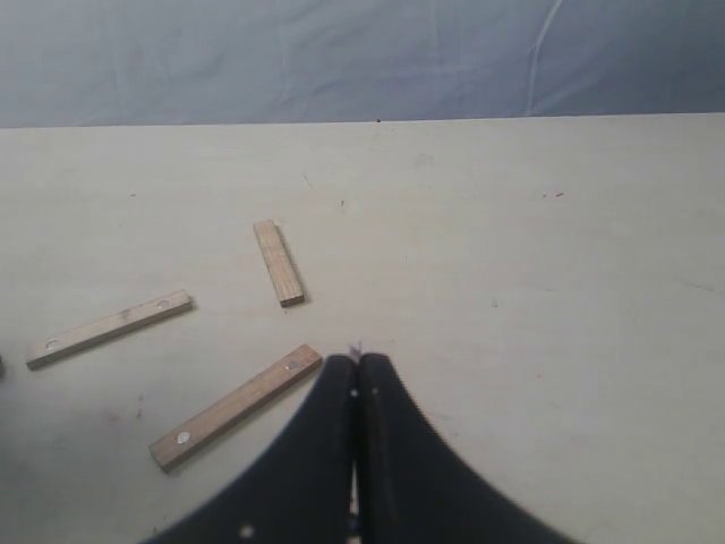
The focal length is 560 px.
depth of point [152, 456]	31.5 centimeters
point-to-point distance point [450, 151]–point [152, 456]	41.4 centimeters
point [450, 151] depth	59.5 centimeters
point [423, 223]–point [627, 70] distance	44.7 centimeters
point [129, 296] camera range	42.8 centimeters
